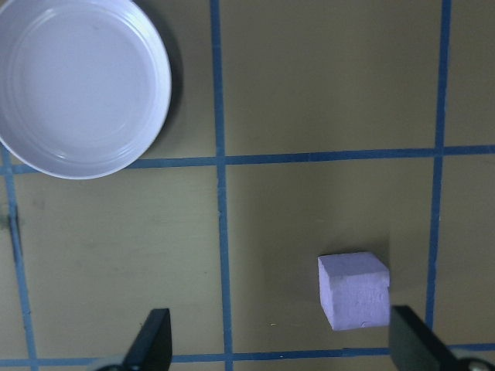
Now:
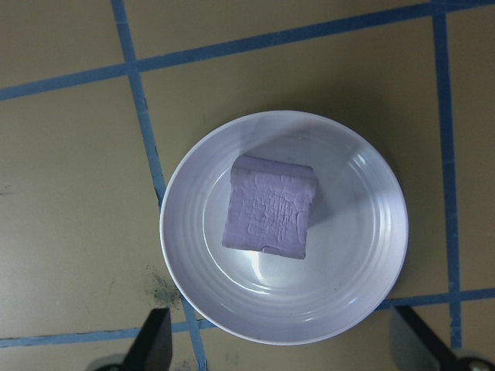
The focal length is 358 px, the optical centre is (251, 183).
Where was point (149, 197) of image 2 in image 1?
out of view
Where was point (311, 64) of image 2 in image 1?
out of view
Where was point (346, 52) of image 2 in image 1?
out of view
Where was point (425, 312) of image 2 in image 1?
[196, 173]
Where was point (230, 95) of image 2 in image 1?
out of view
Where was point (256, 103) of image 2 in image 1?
out of view
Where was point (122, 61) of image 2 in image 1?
out of view
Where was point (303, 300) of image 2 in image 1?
[98, 151]
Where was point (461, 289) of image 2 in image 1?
[224, 155]
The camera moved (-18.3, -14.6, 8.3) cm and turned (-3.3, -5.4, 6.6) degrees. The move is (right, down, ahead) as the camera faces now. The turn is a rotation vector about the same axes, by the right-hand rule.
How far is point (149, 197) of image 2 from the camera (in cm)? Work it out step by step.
Same point in image 1: out of view, so can't triangulate
Depth by eye ≈ 31.8 cm
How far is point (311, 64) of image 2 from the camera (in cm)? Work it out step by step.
Same point in image 1: out of view, so can't triangulate
Depth by eye ≈ 28.1 cm
